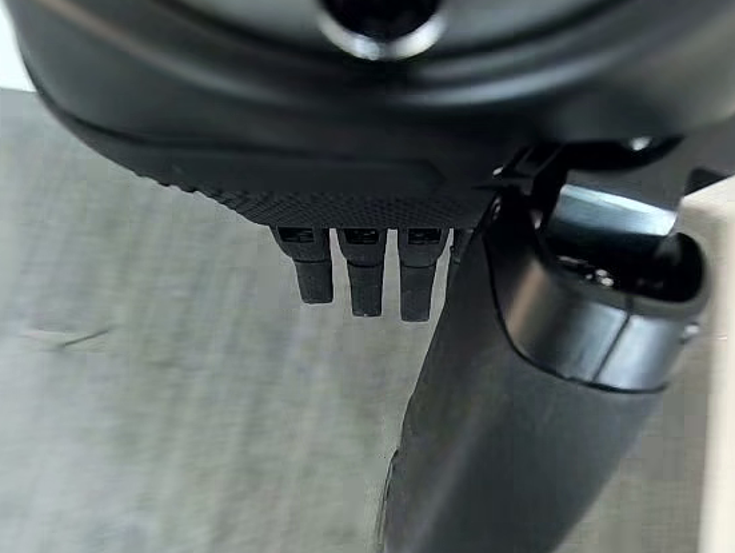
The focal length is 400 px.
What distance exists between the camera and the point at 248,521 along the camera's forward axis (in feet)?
1.612

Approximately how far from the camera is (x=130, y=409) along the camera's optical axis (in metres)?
0.531

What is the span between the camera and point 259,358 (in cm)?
53.9

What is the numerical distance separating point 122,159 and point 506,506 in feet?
0.286

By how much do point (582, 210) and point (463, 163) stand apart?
0.060 ft

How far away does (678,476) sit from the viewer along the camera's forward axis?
0.517 m

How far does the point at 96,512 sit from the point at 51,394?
0.157 meters

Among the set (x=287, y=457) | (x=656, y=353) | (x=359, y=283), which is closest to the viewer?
(x=656, y=353)

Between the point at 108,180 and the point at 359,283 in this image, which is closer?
the point at 359,283

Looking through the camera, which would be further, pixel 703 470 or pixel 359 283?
pixel 703 470

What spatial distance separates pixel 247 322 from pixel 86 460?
250 millimetres

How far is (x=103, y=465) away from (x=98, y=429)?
4.4 cm

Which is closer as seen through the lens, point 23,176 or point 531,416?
point 531,416

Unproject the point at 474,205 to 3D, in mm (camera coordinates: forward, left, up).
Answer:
(74, -20, 13)

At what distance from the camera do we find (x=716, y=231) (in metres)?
0.596

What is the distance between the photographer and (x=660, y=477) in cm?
51.9

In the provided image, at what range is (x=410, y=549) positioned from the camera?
0.274 feet

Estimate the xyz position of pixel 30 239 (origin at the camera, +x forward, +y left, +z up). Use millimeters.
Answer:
(602, 458, 48)

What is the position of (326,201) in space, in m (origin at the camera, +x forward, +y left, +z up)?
(0.078, 0.008, 0.014)

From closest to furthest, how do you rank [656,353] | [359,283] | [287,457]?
[656,353] < [359,283] < [287,457]

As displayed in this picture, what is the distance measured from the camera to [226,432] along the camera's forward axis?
0.517 meters

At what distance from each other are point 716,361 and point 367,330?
503 millimetres

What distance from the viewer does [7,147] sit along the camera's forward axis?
0.643 meters
